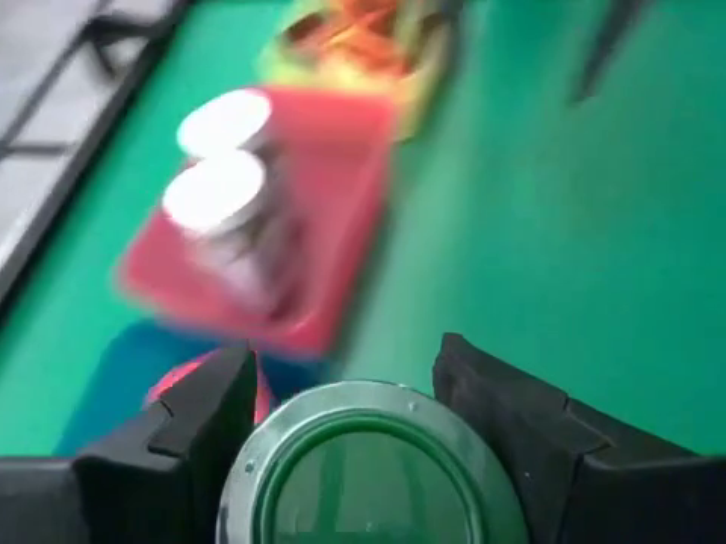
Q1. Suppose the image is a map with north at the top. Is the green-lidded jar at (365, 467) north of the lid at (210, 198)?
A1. no

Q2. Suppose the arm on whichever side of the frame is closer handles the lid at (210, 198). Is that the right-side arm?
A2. no

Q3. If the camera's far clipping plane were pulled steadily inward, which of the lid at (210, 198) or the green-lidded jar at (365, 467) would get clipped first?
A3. the lid

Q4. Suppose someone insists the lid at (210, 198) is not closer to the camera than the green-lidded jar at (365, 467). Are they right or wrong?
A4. right

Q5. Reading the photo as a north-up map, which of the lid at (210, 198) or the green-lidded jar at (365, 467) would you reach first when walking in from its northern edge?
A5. the lid

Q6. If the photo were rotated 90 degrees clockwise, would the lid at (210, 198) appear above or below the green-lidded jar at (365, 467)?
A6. above

